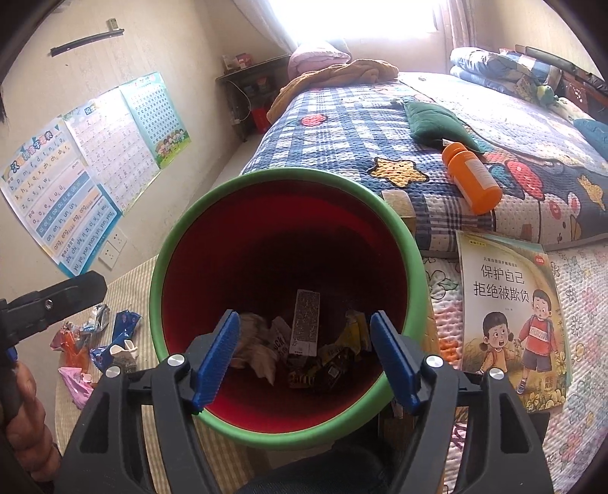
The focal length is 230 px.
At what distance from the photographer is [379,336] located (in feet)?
0.33

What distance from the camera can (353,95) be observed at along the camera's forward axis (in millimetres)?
772

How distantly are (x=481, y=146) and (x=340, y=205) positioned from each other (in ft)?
1.51

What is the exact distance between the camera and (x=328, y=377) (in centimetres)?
28.0

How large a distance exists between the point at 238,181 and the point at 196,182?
142.0cm

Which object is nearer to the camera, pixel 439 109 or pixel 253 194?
pixel 253 194

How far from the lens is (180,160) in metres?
1.24

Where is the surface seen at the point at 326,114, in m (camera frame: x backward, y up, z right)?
(-0.593, 0.415, 0.066)

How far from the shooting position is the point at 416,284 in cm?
13.4

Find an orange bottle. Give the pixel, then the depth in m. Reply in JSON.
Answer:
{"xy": [471, 179], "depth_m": 0.257}

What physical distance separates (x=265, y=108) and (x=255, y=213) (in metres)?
2.21

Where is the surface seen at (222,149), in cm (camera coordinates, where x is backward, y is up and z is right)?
(-173.5, 89.6, -69.0)

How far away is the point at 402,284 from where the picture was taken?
0.524 ft

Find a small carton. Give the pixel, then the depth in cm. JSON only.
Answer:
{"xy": [304, 334], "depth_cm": 31.6}

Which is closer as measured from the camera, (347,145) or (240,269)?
(240,269)

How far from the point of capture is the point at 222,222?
0.25 m

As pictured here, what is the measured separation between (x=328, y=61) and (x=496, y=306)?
1926 mm

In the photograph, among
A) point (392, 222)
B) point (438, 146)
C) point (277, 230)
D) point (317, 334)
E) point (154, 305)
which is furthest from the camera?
point (438, 146)

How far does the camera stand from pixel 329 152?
407mm

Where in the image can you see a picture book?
(509, 319)

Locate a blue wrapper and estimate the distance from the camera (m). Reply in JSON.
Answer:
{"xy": [122, 327], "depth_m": 0.293}
